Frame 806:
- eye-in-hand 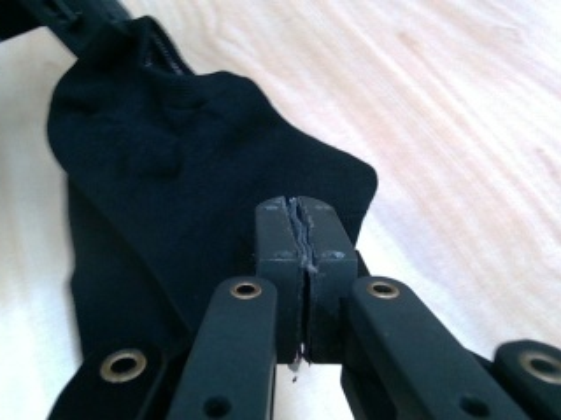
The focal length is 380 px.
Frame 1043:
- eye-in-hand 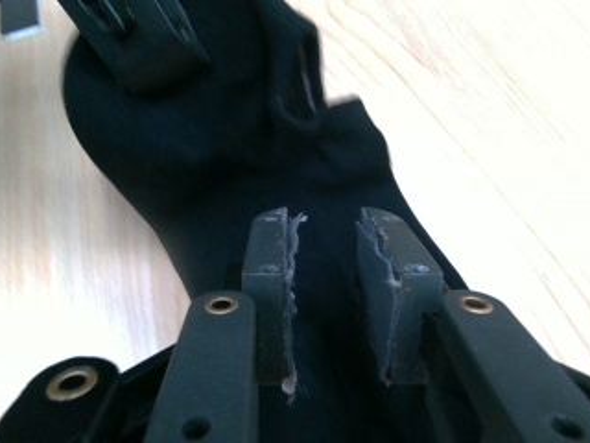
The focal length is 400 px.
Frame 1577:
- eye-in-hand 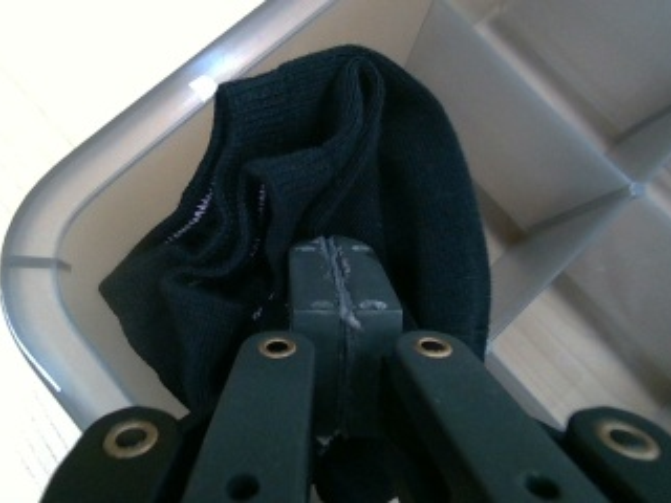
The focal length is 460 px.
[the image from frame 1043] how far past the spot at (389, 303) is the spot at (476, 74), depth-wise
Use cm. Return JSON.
{"estimate_cm": 10.3}
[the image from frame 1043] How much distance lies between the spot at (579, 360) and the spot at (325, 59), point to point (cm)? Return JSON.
{"estimate_cm": 15.6}
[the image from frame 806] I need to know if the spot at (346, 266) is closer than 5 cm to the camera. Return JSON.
{"estimate": false}
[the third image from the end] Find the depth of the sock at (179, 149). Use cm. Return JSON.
{"estimate_cm": 17.7}
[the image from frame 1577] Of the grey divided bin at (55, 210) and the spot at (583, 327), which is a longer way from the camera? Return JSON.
{"estimate": "spot at (583, 327)"}
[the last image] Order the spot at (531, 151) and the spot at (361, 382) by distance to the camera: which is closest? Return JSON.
{"estimate": "spot at (361, 382)"}
